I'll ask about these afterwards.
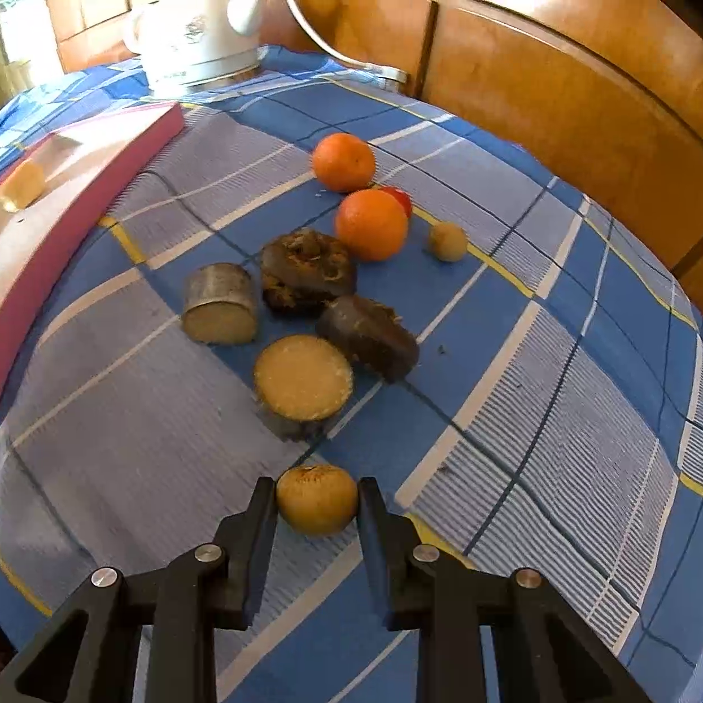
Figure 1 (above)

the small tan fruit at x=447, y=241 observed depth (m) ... 0.171
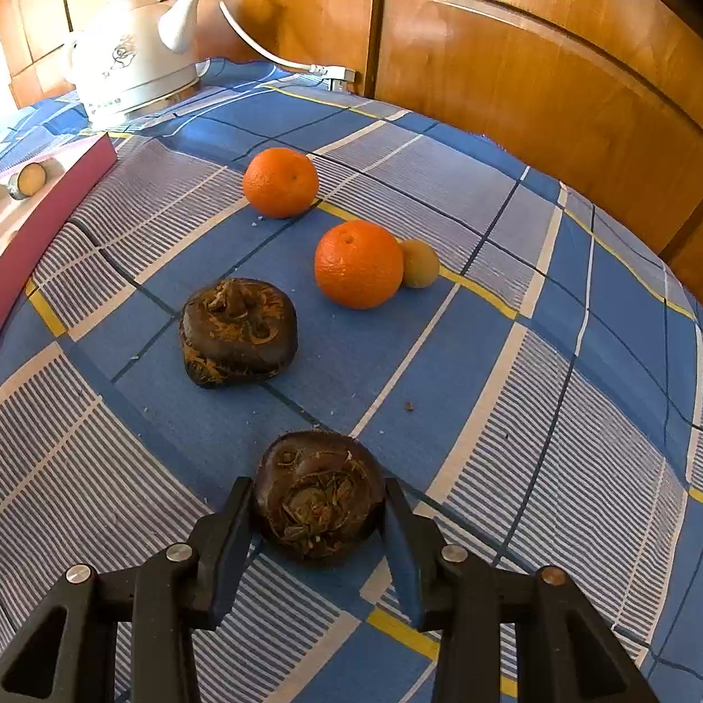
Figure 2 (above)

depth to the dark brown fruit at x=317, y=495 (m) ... 0.100
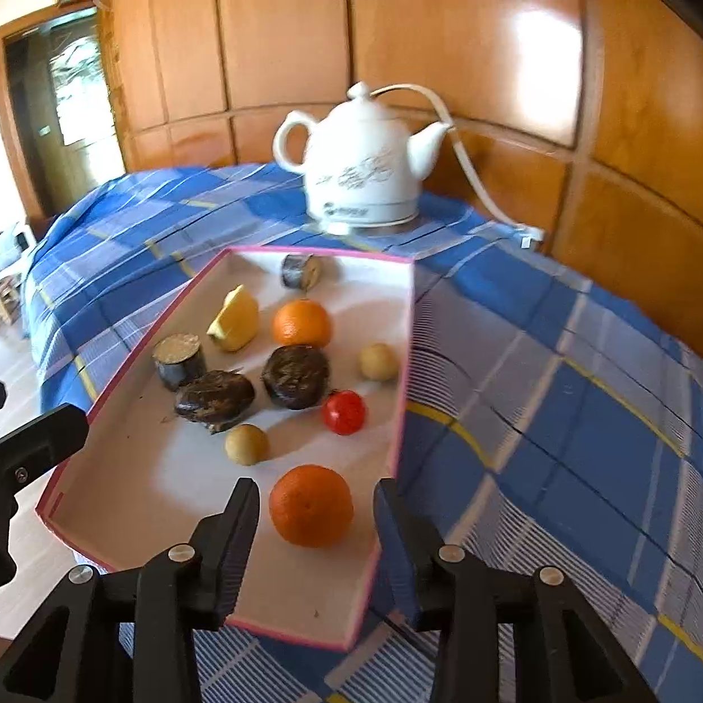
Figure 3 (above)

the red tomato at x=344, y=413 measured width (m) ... 0.026
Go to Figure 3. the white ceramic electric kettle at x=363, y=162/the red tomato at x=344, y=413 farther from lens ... white ceramic electric kettle
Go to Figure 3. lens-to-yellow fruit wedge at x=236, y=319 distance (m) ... 0.246
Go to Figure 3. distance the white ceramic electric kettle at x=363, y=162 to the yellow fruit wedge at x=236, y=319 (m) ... 0.245
